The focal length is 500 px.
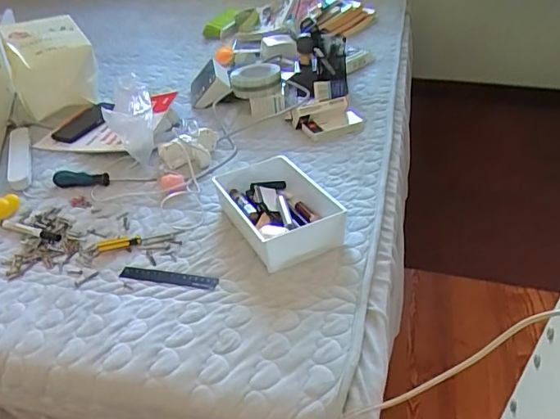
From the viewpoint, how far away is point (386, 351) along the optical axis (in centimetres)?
64.5

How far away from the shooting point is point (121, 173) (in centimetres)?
102.4

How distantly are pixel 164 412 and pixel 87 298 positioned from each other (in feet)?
0.739

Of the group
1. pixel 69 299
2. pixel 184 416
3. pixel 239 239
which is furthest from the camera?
pixel 239 239

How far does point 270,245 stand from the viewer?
2.435 feet

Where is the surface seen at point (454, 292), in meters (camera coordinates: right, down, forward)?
(0.450, 0.214, 1.289)

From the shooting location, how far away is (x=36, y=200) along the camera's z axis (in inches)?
37.54

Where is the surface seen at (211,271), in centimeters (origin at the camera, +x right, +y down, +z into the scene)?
(-10.6, 9.5, 76.6)

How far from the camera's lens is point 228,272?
75.8 cm

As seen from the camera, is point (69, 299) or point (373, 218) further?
point (373, 218)

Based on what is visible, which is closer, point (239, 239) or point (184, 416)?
point (184, 416)

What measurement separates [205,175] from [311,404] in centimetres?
55.9

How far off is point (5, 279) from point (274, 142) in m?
0.575

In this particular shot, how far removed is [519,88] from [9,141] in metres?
2.041

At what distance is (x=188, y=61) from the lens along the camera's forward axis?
1.545m

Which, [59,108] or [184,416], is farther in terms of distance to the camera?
[59,108]

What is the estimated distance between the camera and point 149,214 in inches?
35.34

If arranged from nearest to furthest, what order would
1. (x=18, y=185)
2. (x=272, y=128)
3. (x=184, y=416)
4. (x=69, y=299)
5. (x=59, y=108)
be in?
1. (x=184, y=416)
2. (x=69, y=299)
3. (x=18, y=185)
4. (x=272, y=128)
5. (x=59, y=108)

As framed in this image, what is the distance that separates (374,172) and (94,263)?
0.526 meters

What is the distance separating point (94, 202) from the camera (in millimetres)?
938

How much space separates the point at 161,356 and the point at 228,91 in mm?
746

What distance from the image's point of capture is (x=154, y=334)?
66.6 centimetres

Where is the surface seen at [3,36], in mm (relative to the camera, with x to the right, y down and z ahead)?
(-682, -428, 1234)
